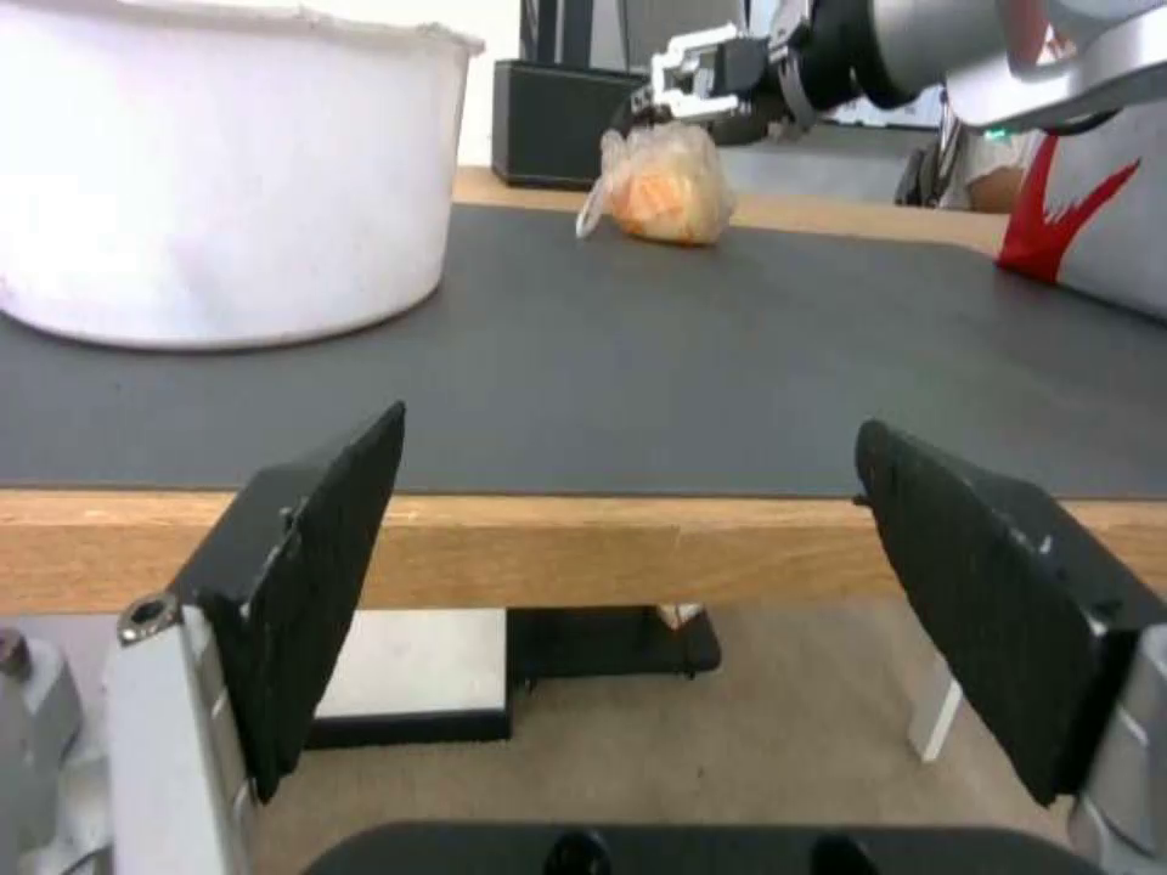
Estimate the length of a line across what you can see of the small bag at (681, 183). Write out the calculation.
Physical size ≈ 10.1 cm
Edge pixels: (599, 178), (729, 187)
Size in the image = √((729 - 599)² + (187 - 178)²) = 130 px
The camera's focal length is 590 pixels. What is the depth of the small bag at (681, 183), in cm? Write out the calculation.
Depth = focal length · physical size / size in the image = 590 · 10.1 / 130 = 45.8 cm
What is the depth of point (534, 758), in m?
1.063
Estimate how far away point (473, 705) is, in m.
1.062
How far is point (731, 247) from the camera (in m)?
0.495
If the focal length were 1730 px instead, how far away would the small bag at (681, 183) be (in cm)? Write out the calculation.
Depth = focal length · physical size / size in the image = 1730 · 10.1 / 130 = 134.4 cm
